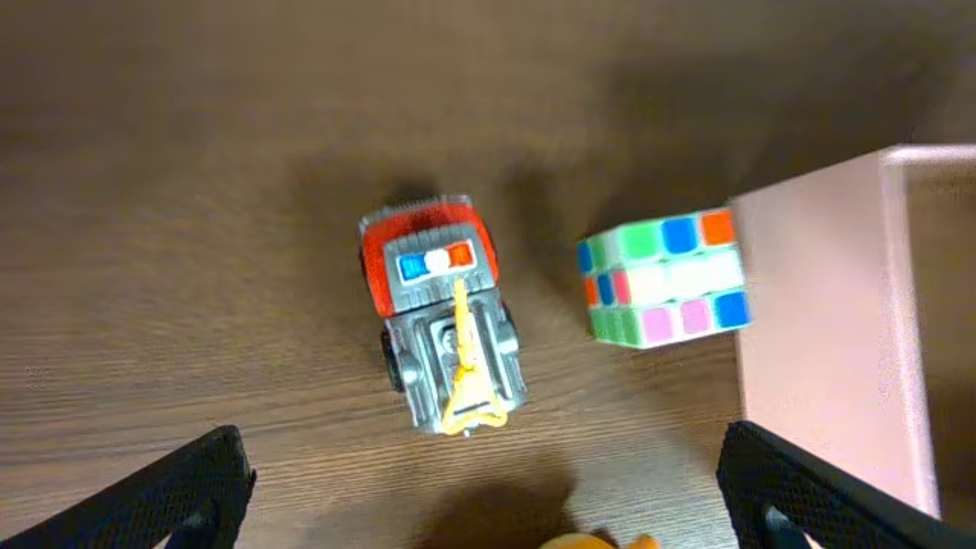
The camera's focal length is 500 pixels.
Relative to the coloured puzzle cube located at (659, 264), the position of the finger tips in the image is lower.
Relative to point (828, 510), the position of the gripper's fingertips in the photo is higher.
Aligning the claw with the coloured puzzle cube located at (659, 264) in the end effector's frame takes 3.1 inches to the right and 0.9 inches down.
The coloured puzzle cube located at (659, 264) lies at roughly 8.9 inches from the camera.
